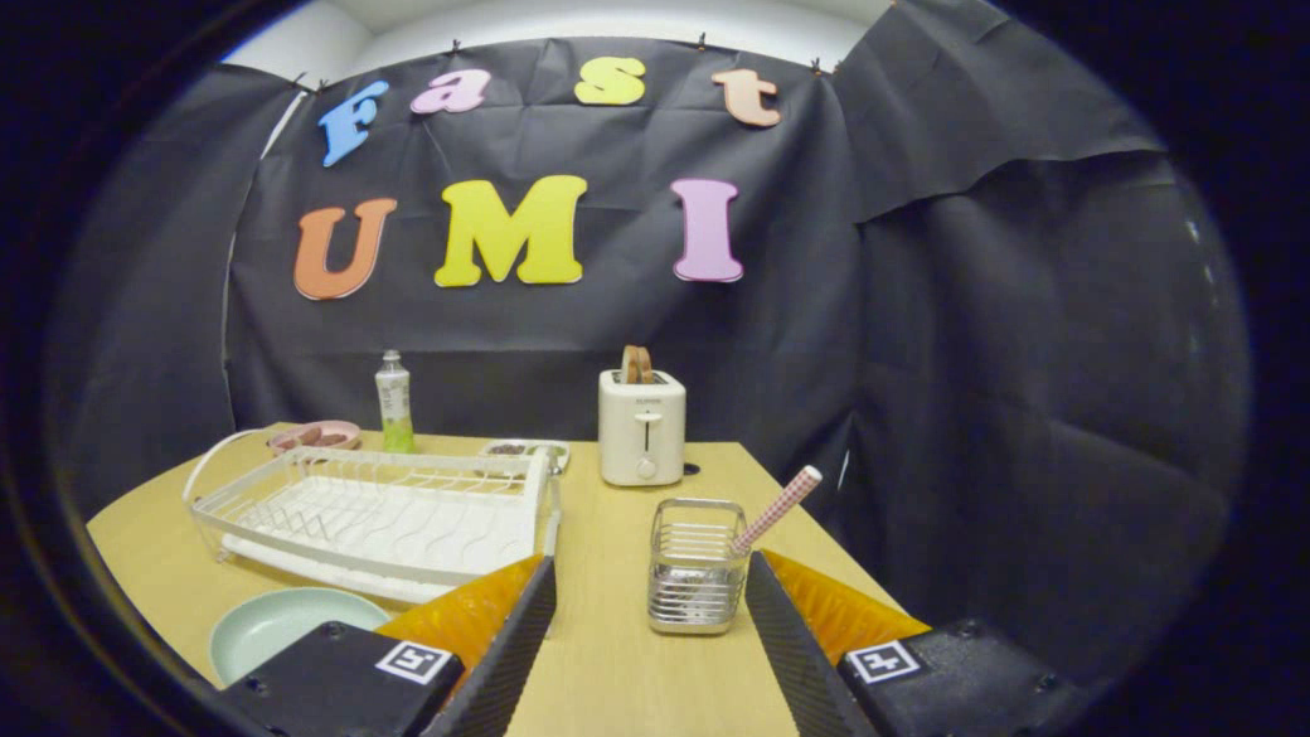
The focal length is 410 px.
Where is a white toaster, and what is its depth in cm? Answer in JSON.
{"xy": [641, 407], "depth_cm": 56.3}
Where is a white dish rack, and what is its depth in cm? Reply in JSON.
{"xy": [384, 523], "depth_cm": 36.8}
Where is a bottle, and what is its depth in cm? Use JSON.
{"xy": [389, 378], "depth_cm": 57.4}
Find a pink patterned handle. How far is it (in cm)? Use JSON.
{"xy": [804, 483], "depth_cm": 25.8}
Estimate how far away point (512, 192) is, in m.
0.789
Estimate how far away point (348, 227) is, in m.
0.702
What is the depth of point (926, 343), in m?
0.683
